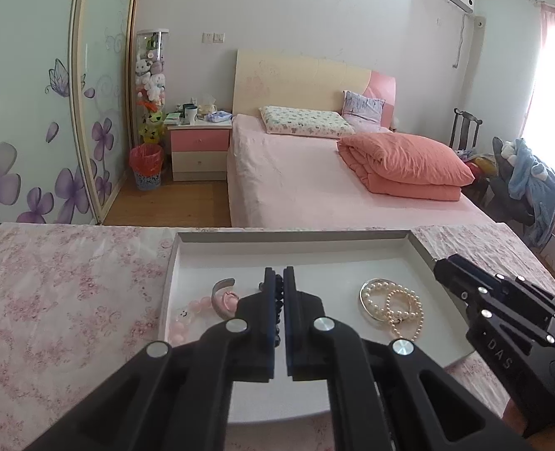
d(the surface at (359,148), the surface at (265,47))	3.9 feet
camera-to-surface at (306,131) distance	5.4 feet
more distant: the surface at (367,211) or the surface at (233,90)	the surface at (233,90)
